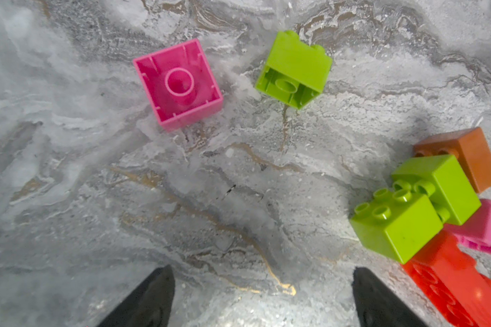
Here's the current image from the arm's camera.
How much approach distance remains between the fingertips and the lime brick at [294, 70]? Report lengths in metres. approx. 0.058m
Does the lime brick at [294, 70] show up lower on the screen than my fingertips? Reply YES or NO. NO
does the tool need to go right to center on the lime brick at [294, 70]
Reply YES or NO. YES
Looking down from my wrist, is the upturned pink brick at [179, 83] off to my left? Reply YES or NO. YES
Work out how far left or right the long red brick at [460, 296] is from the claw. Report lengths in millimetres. right: 103mm
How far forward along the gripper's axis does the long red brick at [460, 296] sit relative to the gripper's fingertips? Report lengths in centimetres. approx. 1.4cm
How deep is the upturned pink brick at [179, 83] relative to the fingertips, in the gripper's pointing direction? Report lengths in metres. approx. 0.059m
